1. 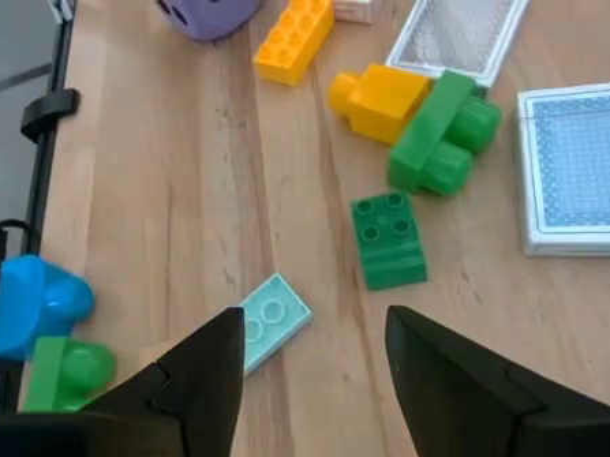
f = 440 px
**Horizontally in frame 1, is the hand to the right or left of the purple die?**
right

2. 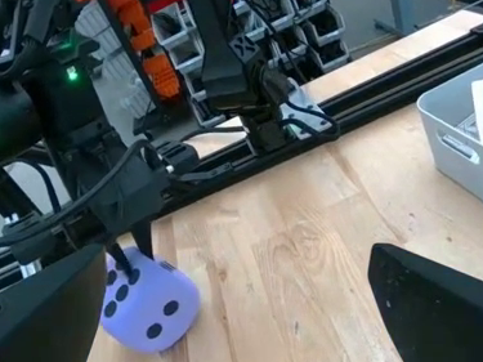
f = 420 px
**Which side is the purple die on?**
left

